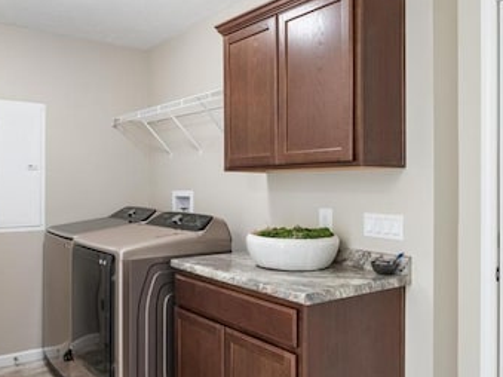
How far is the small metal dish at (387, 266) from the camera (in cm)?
203.7
